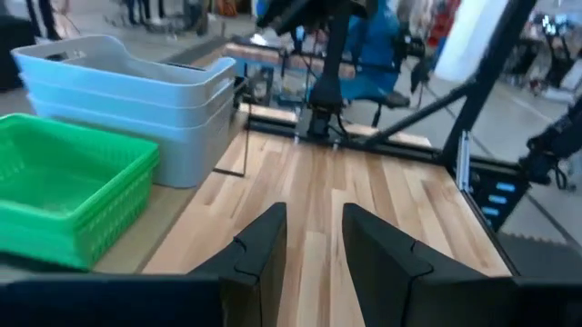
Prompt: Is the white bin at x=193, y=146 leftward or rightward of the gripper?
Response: left

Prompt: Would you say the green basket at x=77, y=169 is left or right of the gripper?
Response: left

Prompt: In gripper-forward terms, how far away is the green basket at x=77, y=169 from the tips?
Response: 18 cm

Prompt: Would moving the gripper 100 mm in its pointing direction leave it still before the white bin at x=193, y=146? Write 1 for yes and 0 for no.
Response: 1

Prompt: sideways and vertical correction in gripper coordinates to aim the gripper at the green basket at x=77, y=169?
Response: left 23 cm, down 5 cm

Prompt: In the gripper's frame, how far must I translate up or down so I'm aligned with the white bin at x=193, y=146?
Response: down 3 cm

